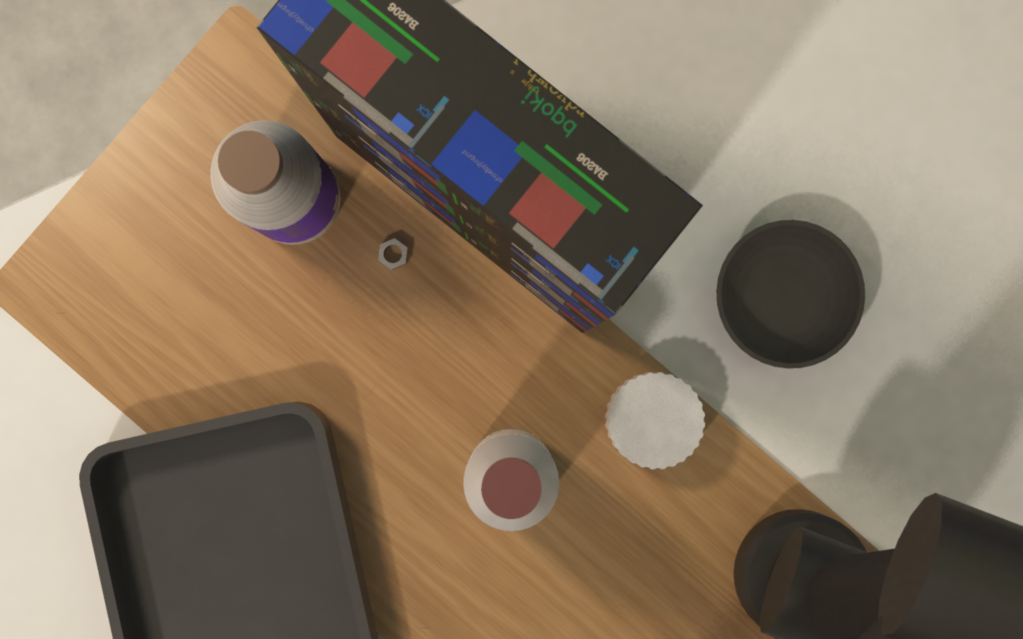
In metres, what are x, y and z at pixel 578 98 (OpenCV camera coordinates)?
(0.039, -0.131, 0.968)

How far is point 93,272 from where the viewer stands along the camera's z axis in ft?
3.15

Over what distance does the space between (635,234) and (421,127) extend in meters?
0.10

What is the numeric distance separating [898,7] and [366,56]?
432 millimetres

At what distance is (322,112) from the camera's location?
33.24 inches

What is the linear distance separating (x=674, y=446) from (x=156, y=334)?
0.31 meters

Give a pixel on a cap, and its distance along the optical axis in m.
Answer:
[654, 420], 0.930 m

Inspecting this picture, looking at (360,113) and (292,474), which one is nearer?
(360,113)

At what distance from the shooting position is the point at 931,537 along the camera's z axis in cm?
60.5

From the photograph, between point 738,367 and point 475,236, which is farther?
point 738,367

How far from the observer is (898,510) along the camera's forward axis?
960 millimetres

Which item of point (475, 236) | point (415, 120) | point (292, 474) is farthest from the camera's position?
point (292, 474)

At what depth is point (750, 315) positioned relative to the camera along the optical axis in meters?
0.96

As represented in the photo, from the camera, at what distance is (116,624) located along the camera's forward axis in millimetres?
919

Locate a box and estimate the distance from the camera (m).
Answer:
(485, 146), 0.655 m

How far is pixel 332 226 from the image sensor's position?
96.2cm

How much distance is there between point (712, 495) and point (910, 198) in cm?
21.1

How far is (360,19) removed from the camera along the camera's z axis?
657mm

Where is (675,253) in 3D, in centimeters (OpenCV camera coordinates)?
(9.7, -3.9, 96.5)
